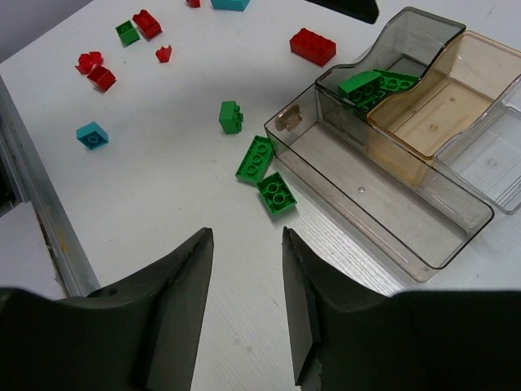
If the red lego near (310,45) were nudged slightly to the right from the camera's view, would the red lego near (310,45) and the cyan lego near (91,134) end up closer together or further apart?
further apart
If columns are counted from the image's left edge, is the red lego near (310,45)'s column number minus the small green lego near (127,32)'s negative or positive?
positive
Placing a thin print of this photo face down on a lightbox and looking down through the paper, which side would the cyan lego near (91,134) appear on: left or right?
right
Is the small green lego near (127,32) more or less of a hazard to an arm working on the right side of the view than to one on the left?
less
